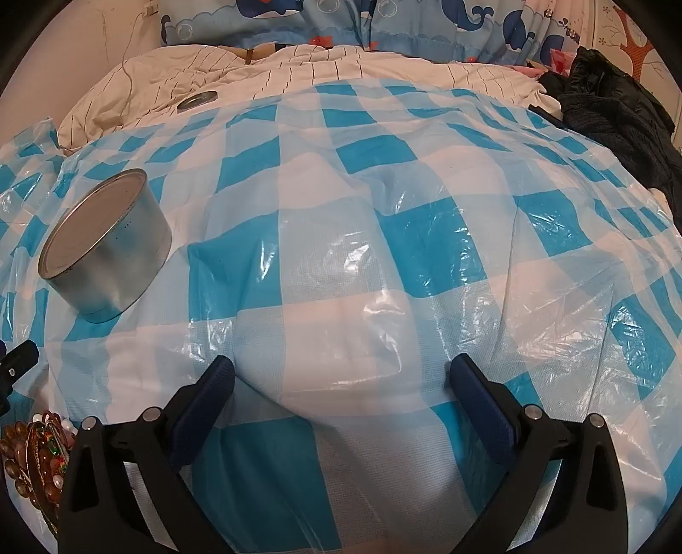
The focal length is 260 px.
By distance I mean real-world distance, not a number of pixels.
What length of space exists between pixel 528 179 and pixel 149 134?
0.54 m

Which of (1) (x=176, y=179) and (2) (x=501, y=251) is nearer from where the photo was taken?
(2) (x=501, y=251)

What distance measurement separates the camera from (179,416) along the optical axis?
0.198 feet

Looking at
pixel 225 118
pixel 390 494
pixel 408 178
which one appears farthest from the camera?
pixel 225 118

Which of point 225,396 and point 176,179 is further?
point 176,179

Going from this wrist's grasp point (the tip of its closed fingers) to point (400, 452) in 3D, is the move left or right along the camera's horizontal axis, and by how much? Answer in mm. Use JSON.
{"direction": "right", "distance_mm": 19}

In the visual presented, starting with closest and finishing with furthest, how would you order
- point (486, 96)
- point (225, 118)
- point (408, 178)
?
point (408, 178)
point (225, 118)
point (486, 96)

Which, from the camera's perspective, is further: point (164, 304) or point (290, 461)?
point (164, 304)

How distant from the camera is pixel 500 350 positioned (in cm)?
10.1

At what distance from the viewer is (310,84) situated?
44.0 cm

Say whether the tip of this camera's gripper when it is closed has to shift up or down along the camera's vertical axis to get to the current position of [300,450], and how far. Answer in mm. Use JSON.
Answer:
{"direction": "down", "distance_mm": 21}

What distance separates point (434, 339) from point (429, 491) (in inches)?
2.47

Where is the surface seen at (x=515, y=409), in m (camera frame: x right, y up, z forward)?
(0.054, -0.038, 0.062)

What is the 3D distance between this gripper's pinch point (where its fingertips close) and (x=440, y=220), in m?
0.09

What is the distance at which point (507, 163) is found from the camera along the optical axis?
16.5 centimetres

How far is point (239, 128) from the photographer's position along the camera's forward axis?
0.760 ft

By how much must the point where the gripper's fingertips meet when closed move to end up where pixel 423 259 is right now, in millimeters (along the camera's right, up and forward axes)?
(41, 50, 1)

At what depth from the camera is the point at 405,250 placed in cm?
13.3

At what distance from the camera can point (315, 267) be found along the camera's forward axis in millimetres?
109

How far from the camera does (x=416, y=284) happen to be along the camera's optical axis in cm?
12.1

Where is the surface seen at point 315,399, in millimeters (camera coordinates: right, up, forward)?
(-10, -40, 85)

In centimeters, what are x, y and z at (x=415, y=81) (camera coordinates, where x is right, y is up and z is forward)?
(16.8, 47.1, 44.9)

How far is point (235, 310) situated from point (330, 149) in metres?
0.17

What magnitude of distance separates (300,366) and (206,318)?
53 mm

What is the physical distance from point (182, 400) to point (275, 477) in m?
0.04

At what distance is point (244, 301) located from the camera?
0.11 metres

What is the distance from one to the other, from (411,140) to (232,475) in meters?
0.25
